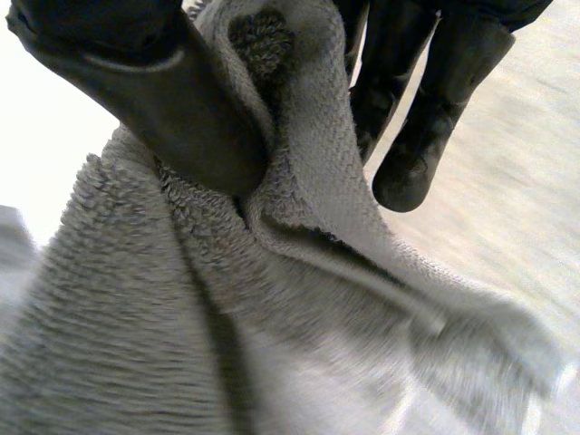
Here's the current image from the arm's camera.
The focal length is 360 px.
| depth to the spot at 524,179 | 506 mm |
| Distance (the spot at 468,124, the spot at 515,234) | 176 mm |
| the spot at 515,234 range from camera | 505 mm |
